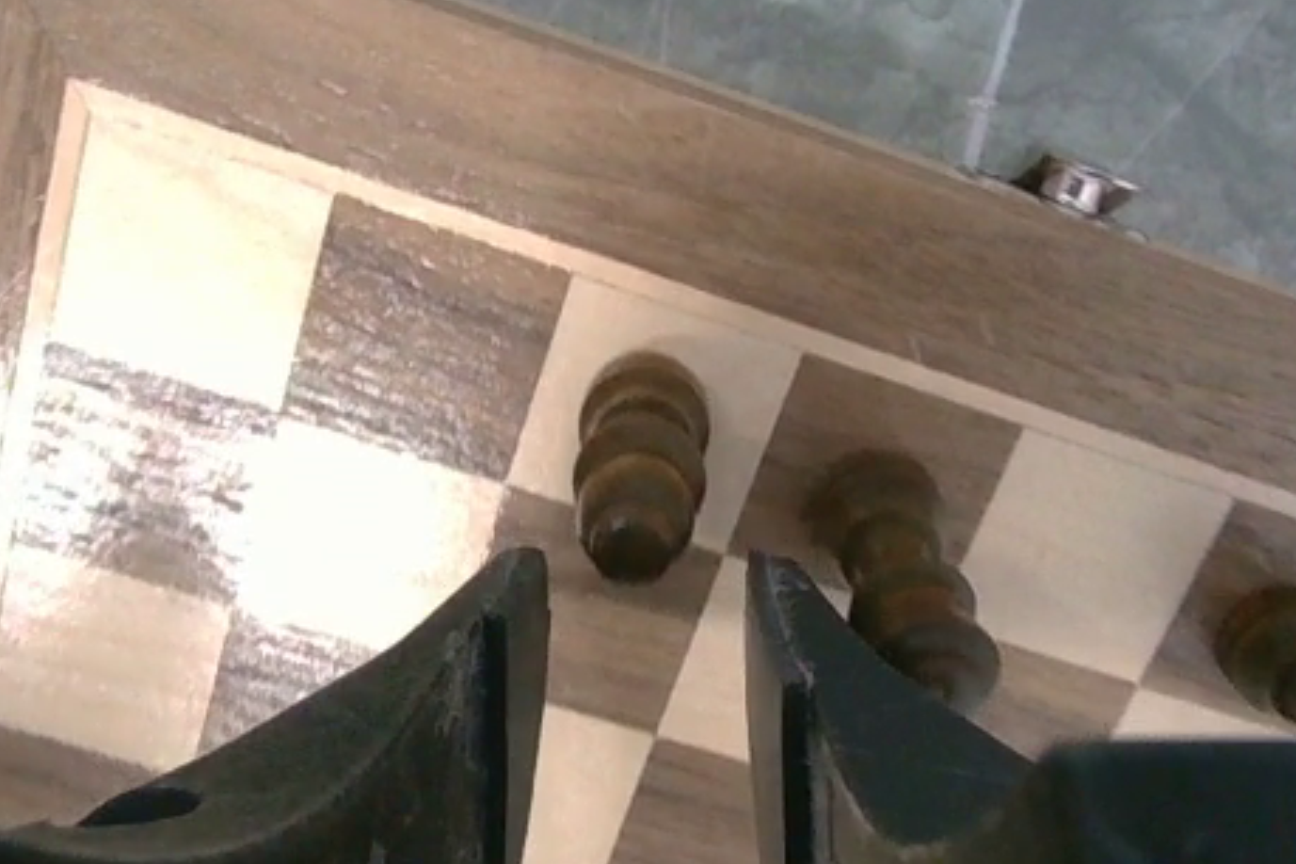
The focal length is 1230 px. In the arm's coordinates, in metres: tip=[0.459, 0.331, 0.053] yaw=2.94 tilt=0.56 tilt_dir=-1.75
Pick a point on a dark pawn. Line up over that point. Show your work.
Dark pawn: at (642, 413)
Going straight down, the gripper lands at: (646, 577)
Offset right in the image: about -0.001 m
Offset up in the image: about 0.019 m
Image right, in the arm's axes = (cos(yaw), sin(yaw)) = (cos(2.94), sin(2.94)) = (-0.980, 0.200)
Image up, in the arm's axes = (-sin(yaw), cos(yaw)) = (-0.200, -0.980)
Move = offset right * image right + offset up * image up = -0.001 * (-0.980, 0.200) + 0.019 * (-0.200, -0.980) = (-0.003, -0.019) m
Goal = tip + move = (0.459, 0.331) + (-0.003, -0.019) = (0.456, 0.312) m
Distance to move = sqrt((-0.003)^2 + (-0.019)^2) = 0.019 m
Lined up before moving (within 0.02 m)? 0.019 < 0.02, so yes
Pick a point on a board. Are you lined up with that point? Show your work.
Board: at (269, 280)
Going straight down, the gripper lands at: (646, 577)
Offset right in the image: about -0.048 m
Offset up in the image: about 0.034 m
Image right, in the arm's axes = (cos(yaw), sin(yaw)) = (cos(2.94), sin(2.94)) = (-0.980, 0.200)
Image up, in the arm's axes = (-sin(yaw), cos(yaw)) = (-0.200, -0.980)
Move = offset right * image right + offset up * image up = -0.048 * (-0.980, 0.200) + 0.034 * (-0.200, -0.980) = (0.040, -0.043) m
Goal = tip + move = (0.459, 0.331) + (0.040, -0.043) = (0.499, 0.288) m
Distance to move = sqrt(0.040^2 + (-0.043)^2) = 0.059 m
Lined up (within 0.02 m)? 0.059 >= 0.02, so no
